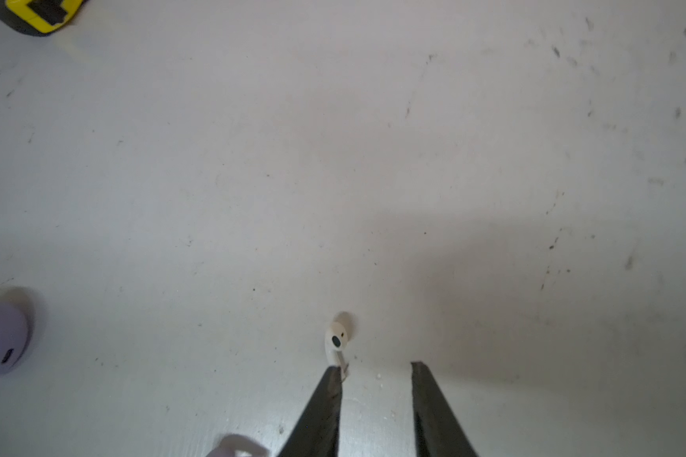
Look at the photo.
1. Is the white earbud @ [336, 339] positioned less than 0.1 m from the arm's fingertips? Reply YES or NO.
YES
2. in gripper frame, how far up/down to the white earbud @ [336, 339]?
down 0.045 m
